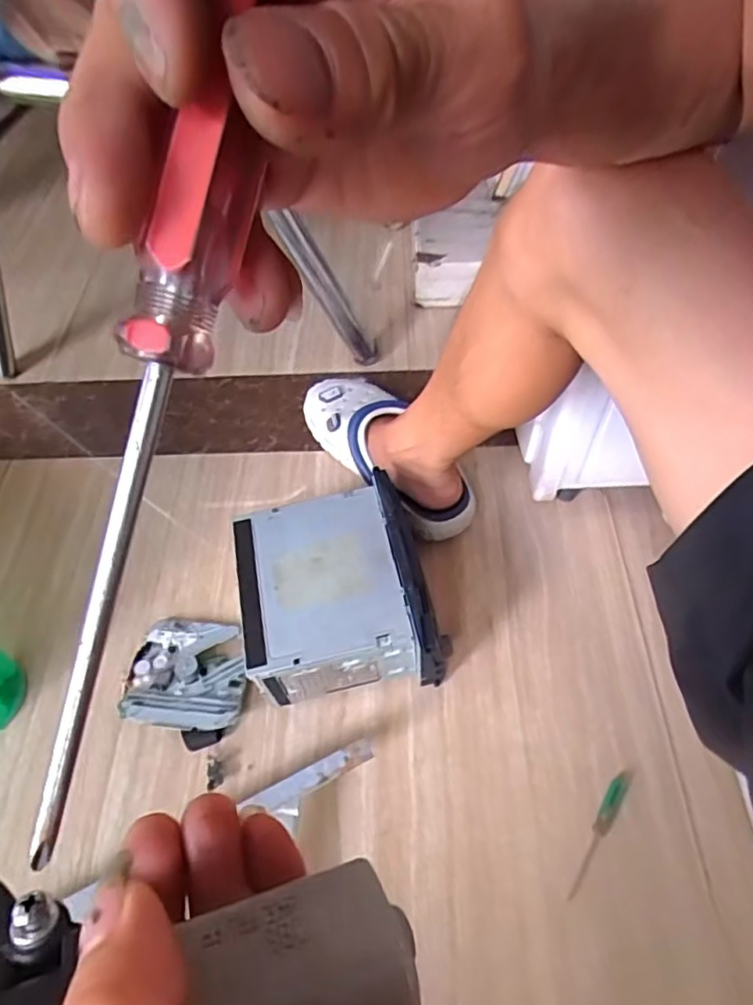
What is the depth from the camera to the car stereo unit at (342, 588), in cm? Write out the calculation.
Opposite edges: (294, 502), (358, 687)
Physical size across the view ≈ 20.4 cm
Size in the image = sqrt((358 - 294)^2 + (687 - 502)^2) = 196 px
Focal length ≈ 620 px
Distance from the camera = focal length * physical size / size in the image = 620 * 20.4 / 196 = 64.5 cm
